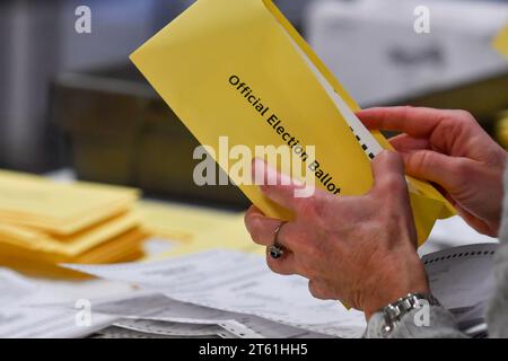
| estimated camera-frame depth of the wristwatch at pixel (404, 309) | 0.792 metres |
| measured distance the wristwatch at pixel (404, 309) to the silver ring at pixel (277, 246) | 0.102 metres |
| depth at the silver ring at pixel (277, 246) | 0.857 metres |
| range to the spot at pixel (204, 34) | 0.857 metres |
